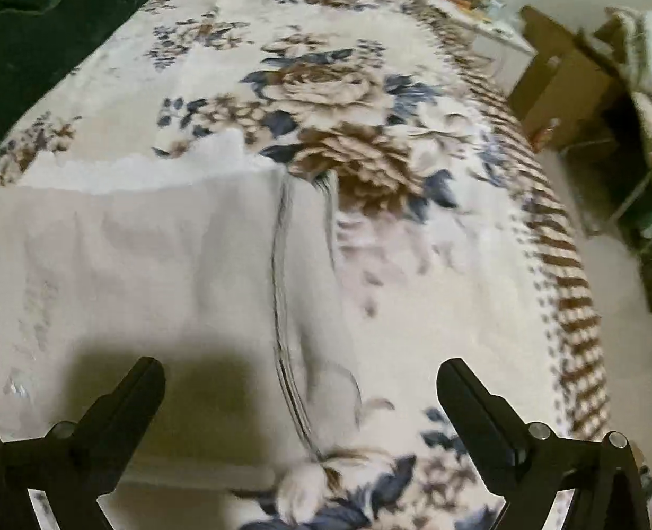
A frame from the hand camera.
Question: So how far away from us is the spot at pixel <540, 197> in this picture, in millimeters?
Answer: 323 millimetres

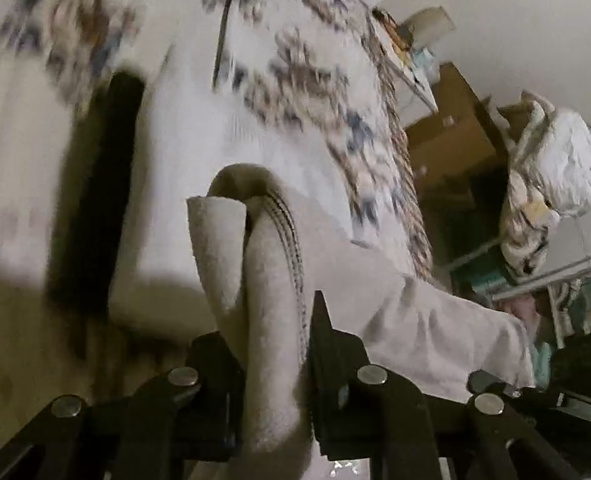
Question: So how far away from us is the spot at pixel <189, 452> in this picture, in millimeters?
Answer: 68 millimetres

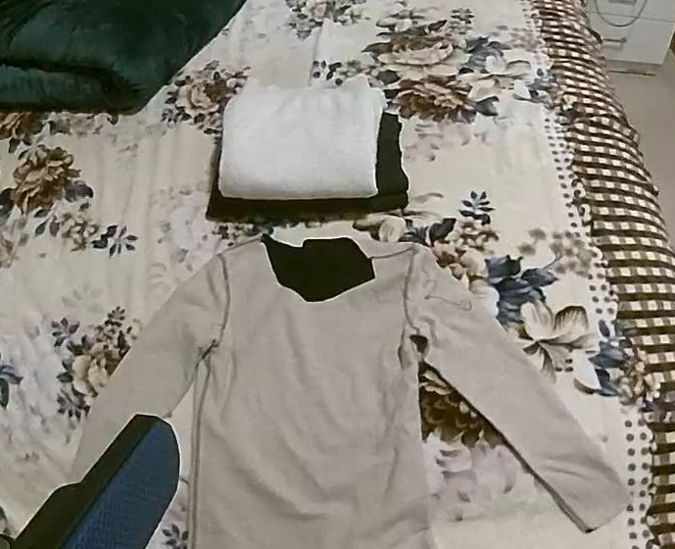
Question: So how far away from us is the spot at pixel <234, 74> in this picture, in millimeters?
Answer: 1100 millimetres

